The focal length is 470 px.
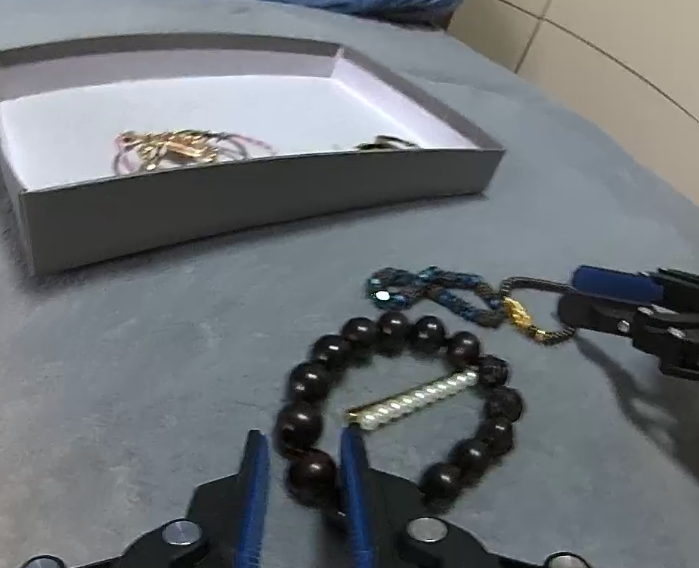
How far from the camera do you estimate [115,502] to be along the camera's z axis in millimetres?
96

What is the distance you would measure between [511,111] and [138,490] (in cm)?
65.7

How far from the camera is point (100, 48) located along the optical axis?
0.25m

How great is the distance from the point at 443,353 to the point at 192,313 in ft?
0.31

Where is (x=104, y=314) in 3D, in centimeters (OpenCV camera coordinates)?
(-8.0, 0.9, 13.8)

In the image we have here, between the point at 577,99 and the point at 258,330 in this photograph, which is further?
the point at 577,99

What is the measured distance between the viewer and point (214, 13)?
1.757 feet

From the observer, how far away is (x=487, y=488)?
137 mm

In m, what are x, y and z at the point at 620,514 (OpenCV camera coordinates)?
(0.110, 0.087, 0.145)

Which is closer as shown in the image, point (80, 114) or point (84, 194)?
point (84, 194)

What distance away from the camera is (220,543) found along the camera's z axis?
2.70 inches

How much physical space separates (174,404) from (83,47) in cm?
25.5

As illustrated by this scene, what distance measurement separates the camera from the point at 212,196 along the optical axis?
16.6cm

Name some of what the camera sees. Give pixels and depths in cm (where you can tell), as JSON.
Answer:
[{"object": "grey box", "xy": [231, 193], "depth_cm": 17.1}, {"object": "pearl bar clip", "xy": [415, 399], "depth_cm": 15.0}, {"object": "blue beaded bracelet", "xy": [431, 290]}]

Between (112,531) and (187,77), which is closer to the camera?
(112,531)

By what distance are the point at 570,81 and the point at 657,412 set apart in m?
1.47

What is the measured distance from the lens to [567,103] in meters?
1.36

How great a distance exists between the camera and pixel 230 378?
5.42 inches
